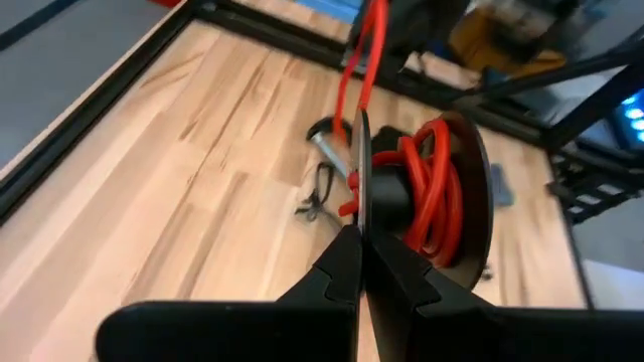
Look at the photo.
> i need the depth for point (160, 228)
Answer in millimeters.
about 365 mm
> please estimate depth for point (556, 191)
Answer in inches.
about 23.0 in
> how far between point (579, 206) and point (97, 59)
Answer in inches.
about 76.5 in
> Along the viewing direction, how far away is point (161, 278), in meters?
about 0.338 m
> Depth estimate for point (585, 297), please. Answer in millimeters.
about 478 mm
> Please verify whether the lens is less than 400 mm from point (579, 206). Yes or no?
no
